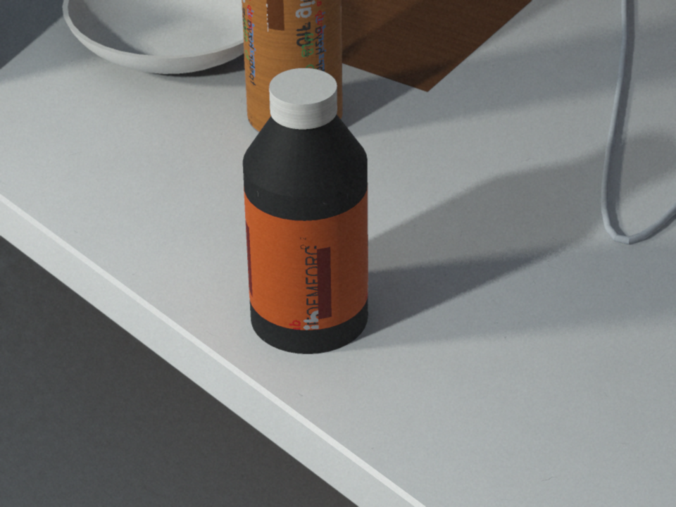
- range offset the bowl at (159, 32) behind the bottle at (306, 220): 0.28 m
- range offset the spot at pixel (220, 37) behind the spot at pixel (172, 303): 0.19 m
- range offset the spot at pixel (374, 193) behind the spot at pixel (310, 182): 0.16 m
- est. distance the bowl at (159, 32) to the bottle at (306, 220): 0.31 m
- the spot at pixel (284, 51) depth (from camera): 1.00 m
